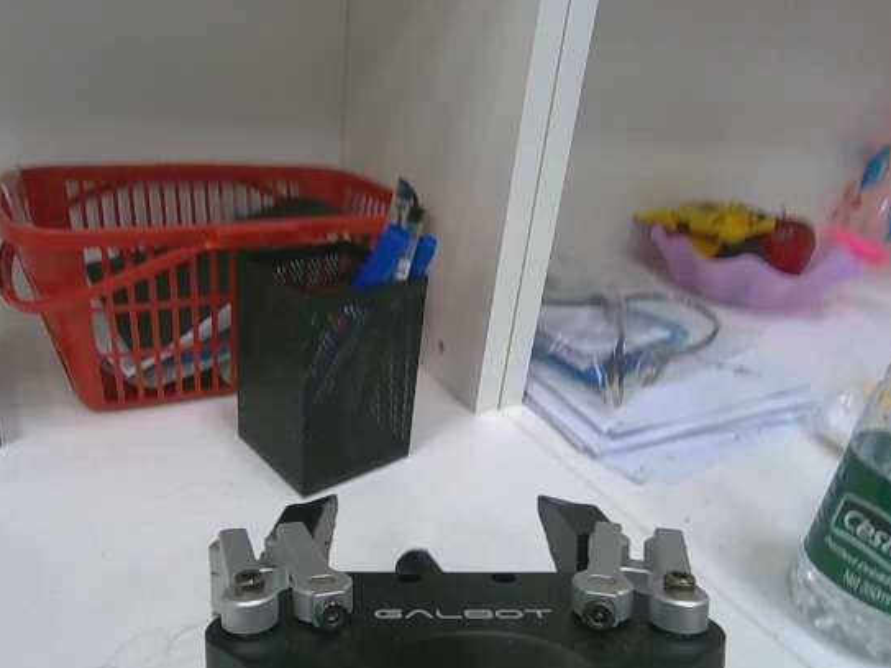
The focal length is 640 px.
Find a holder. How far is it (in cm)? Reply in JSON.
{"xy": [330, 363], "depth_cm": 30.4}
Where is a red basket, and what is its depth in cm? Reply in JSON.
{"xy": [156, 273], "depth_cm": 33.1}
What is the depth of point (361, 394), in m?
0.33
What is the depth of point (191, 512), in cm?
31.0
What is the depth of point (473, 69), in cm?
37.1
